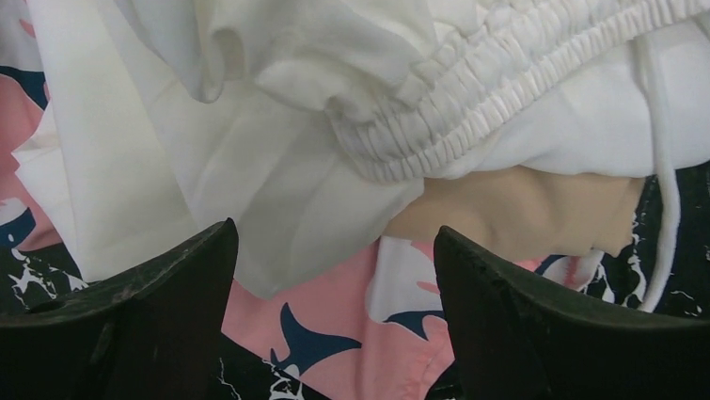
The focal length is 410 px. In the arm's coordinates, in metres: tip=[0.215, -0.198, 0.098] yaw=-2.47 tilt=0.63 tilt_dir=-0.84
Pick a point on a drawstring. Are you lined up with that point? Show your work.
Drawstring: pixel (668, 141)
Going straight down, the gripper lands at: (334, 218)
Gap right in the image ≈ 0.135 m
Gap up in the image ≈ 0.029 m
Image right, in the arm's axes = (cos(yaw), sin(yaw)) = (cos(-2.47), sin(-2.47)) = (-0.783, -0.622)
Image up, in the arm's axes = (-sin(yaw), cos(yaw)) = (0.622, -0.783)
Move = gap right × image right + gap up × image up = 0.135 × (-0.783, -0.622) + 0.029 × (0.622, -0.783) = (-0.088, -0.107) m
Goal = tip + move = (0.215, -0.198) + (-0.088, -0.107) = (0.127, -0.305) m
Length of the move = √((-0.088)² + (-0.107)²) = 0.139 m
Lined up (within 0.02 m)? 0.139 ≥ 0.02, so no
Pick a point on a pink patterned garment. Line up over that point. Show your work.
Pink patterned garment: pixel (323, 338)
Going straight down, the gripper lands at: (334, 218)
Gap right in the image ≈ -0.010 m
Gap up in the image ≈ -0.102 m
Image right, in the arm's axes = (cos(yaw), sin(yaw)) = (cos(-2.47), sin(-2.47)) = (-0.783, -0.622)
Image up, in the arm's axes = (-sin(yaw), cos(yaw)) = (0.622, -0.783)
Move = gap right × image right + gap up × image up = -0.010 × (-0.783, -0.622) + (-0.102) × (0.622, -0.783) = (-0.056, 0.086) m
Goal = tip + move = (0.215, -0.198) + (-0.056, 0.086) = (0.159, -0.112) m
Length of the move = √((-0.056)² + 0.086²) = 0.103 m
Already lined up (within 0.02 m)? 0.103 ≥ 0.02, so no
